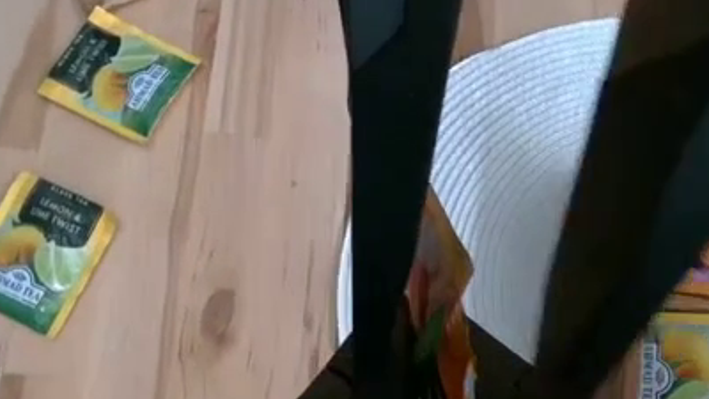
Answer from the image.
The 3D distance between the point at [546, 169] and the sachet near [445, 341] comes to 28.4 centimetres.
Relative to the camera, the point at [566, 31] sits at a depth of 37.2 centimetres.
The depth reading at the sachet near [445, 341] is 8.2 centimetres.
